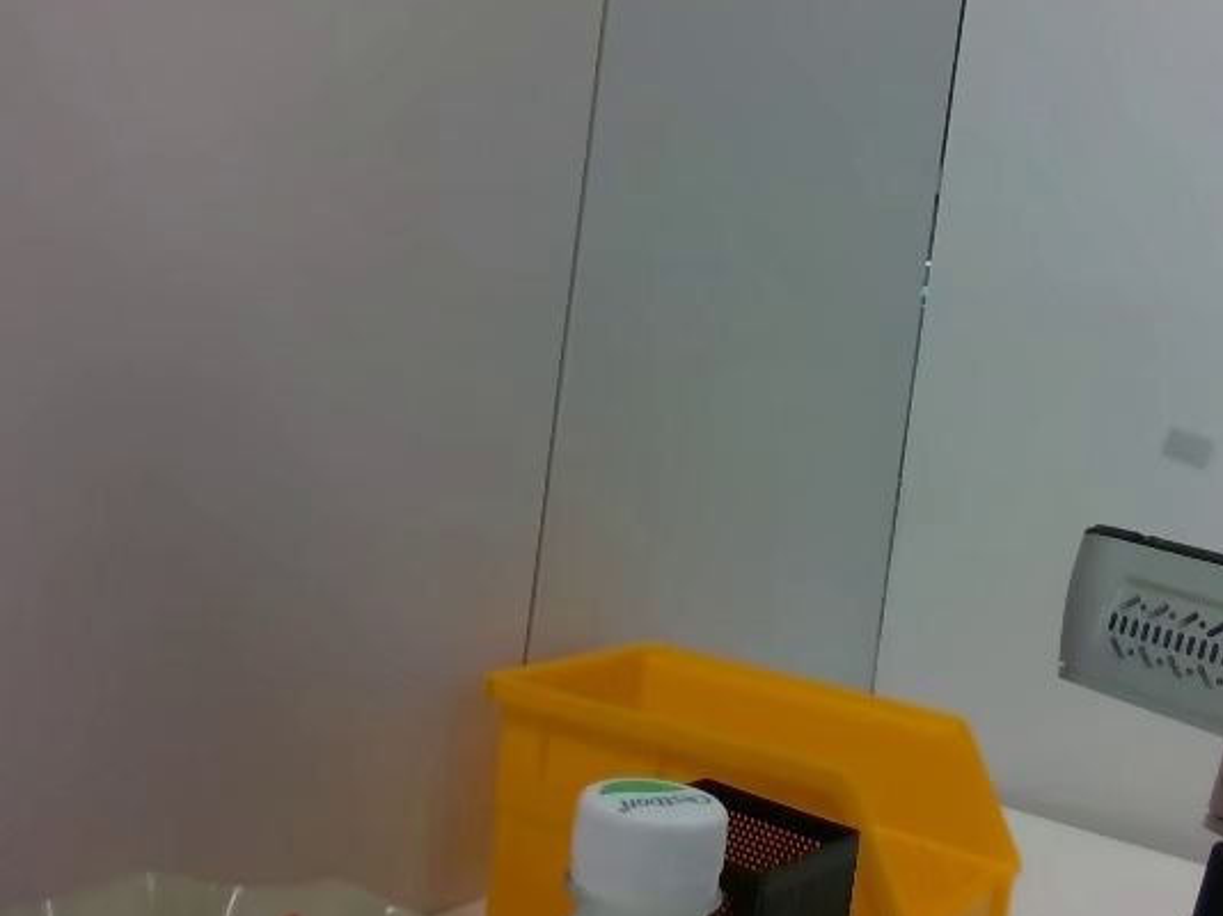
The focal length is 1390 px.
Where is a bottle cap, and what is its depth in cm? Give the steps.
Pixel: (646, 816)
Edge pixels: (575, 838), (721, 852)
Apparent size = √((721 − 575)² + (852 − 838)²) = 147 px
True size ≈ 3.0 cm
Distance = focal length × true size / apparent size = 1390 × 3.0 / 147 = 28.4 cm
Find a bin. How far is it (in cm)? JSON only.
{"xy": [756, 747], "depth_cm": 56.2}
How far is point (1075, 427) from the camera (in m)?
0.96
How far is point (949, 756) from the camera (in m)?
0.66
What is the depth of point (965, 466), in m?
0.99
